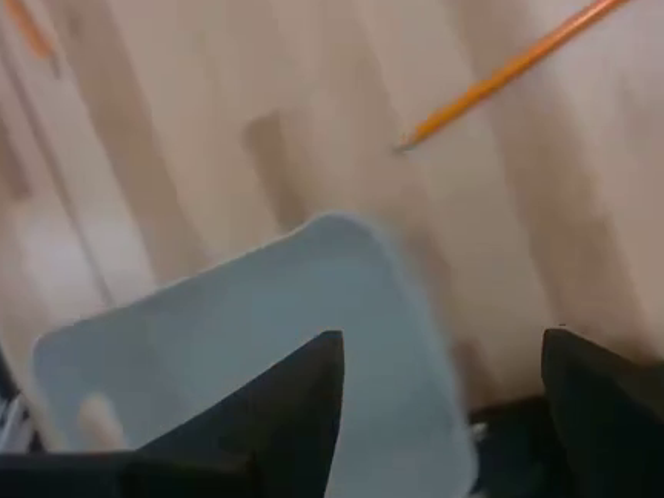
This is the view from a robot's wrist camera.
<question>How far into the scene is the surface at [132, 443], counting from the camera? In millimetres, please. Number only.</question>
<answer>360</answer>
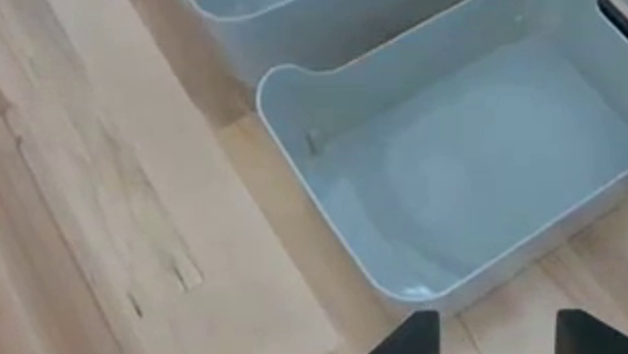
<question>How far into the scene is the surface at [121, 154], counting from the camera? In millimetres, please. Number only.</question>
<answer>416</answer>
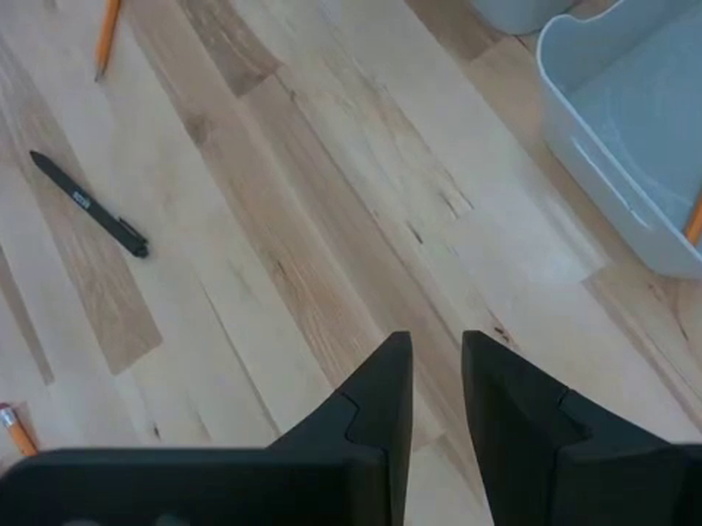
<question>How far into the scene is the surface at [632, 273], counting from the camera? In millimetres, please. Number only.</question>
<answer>246</answer>
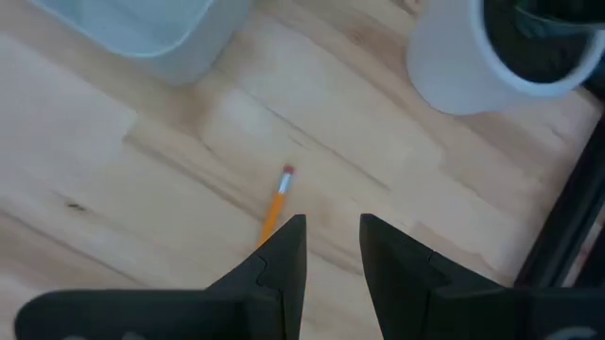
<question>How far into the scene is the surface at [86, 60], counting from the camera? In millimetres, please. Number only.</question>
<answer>202</answer>
